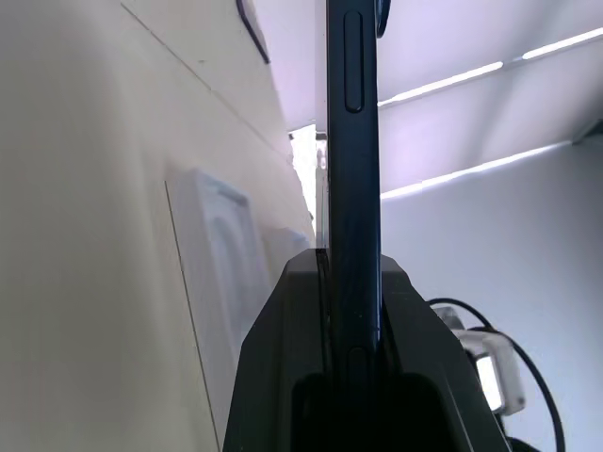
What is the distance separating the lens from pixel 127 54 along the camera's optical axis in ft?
0.763

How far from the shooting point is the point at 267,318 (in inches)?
2.75

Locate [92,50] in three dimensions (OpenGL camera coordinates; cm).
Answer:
(-11.4, 9.7, -19.8)

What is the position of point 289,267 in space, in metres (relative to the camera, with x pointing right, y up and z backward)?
(-0.003, -0.009, -0.080)

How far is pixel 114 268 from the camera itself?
0.165 metres

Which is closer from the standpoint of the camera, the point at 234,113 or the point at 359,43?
the point at 359,43

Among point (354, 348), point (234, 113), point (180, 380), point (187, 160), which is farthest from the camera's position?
point (234, 113)

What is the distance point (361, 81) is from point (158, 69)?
0.822 ft

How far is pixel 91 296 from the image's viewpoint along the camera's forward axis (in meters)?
0.147

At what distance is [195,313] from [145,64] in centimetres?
17.2

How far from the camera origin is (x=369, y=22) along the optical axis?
0.068m

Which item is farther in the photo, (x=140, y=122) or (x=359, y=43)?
(x=140, y=122)

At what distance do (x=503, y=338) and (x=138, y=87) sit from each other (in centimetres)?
27.9

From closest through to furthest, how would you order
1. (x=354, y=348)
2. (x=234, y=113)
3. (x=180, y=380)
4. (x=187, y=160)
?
(x=354, y=348) → (x=180, y=380) → (x=187, y=160) → (x=234, y=113)

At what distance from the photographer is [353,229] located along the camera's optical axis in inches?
2.48

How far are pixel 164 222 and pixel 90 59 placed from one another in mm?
95

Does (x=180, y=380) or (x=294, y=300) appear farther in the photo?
(x=180, y=380)

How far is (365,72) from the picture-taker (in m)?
0.066

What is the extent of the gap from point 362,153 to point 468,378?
0.041m

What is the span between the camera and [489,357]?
22.2 centimetres

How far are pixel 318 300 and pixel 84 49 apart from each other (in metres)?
0.200

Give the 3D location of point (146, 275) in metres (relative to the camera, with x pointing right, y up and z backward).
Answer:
(-0.079, -0.024, -0.186)

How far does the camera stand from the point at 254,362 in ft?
0.202
